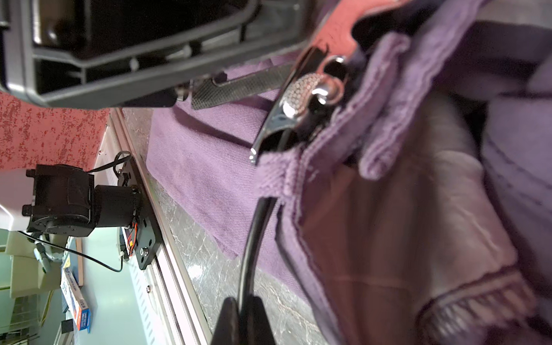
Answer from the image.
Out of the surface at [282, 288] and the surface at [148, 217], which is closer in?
surface at [282, 288]

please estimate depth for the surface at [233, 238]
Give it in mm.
226

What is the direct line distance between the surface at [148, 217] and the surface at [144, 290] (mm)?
107

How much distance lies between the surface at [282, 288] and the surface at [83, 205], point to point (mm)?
305

